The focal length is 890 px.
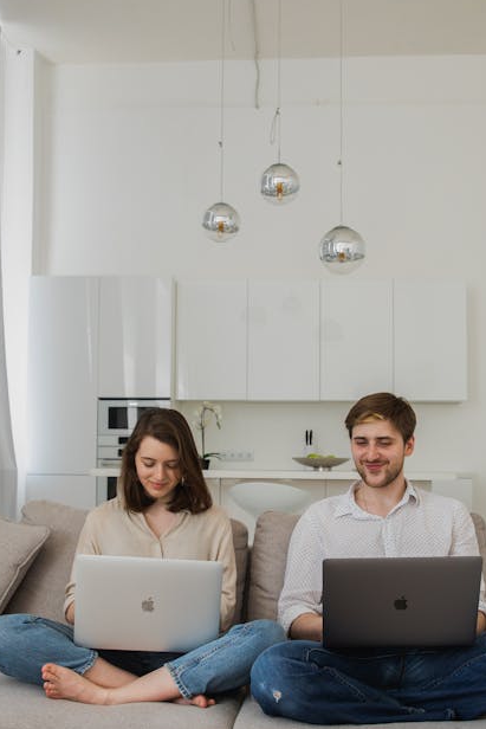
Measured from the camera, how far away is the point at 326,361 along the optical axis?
6330mm

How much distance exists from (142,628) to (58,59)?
5767 mm

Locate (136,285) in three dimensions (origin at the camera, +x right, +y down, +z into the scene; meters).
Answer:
(-0.74, -0.54, 6.31)

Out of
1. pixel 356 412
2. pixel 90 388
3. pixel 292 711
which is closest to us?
pixel 292 711

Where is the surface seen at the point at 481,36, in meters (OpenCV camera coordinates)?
(1.66, -2.27, 6.46)

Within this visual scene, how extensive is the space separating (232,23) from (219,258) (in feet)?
5.22

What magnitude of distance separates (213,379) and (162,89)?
2.29 meters

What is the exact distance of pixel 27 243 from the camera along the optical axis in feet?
21.8

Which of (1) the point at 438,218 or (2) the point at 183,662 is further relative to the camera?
(1) the point at 438,218

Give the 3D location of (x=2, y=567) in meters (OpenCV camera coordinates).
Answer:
(-0.68, 0.58, 2.51)

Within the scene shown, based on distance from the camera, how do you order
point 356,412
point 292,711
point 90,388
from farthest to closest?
point 90,388 → point 356,412 → point 292,711

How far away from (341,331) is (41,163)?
2.60m

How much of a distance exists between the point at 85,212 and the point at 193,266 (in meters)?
0.93

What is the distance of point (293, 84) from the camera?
688 centimetres

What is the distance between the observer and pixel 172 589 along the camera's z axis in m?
2.10

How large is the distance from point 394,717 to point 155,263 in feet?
17.0

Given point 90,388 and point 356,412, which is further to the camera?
point 90,388

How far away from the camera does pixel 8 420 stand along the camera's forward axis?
20.0 ft

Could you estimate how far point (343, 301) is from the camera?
6371 mm

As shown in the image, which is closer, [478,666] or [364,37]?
[478,666]

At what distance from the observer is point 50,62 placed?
23.0ft

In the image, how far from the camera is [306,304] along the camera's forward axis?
6388 mm

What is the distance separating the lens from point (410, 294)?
6.34 metres
